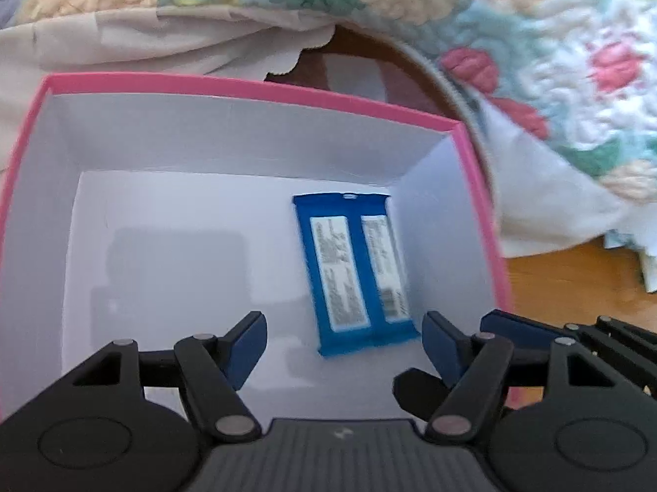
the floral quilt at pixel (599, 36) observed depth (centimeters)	15.7
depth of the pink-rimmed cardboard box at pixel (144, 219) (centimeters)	24.4
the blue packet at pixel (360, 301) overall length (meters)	0.124
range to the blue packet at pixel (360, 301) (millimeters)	271
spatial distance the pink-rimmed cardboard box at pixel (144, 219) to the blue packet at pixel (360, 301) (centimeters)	17.3
